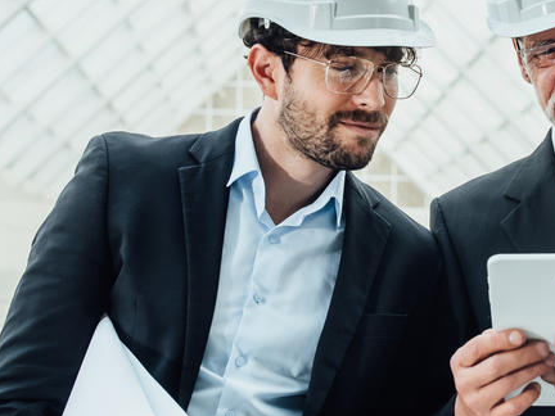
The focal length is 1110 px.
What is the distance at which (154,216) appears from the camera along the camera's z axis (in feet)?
6.83

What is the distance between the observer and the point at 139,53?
3084 centimetres

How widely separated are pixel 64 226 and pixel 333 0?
0.65m

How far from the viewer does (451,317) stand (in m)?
2.15

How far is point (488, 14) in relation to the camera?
2171 millimetres

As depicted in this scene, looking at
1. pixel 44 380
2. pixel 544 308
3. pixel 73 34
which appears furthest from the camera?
pixel 73 34

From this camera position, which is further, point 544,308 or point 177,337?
point 177,337

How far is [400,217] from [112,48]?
26575mm

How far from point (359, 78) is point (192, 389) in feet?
2.12

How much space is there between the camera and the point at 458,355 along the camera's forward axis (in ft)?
5.57

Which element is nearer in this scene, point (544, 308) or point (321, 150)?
point (544, 308)

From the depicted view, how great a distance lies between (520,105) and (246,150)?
74.4 feet

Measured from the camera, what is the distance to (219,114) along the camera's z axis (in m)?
40.9

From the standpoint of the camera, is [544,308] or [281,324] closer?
[544,308]

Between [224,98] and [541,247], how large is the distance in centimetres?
3989

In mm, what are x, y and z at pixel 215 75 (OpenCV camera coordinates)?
(-2222, -4830, 40497)

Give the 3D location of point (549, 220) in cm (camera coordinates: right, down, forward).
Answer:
(52, 2, 210)

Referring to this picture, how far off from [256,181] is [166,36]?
2957 centimetres

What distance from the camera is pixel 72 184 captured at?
2.13 metres

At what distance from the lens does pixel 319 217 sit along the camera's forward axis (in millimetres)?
2126

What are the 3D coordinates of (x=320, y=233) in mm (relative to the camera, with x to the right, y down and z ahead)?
(83, 47, 2121)

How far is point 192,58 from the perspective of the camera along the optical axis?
1419 inches

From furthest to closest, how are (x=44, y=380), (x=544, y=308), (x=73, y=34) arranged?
1. (x=73, y=34)
2. (x=44, y=380)
3. (x=544, y=308)
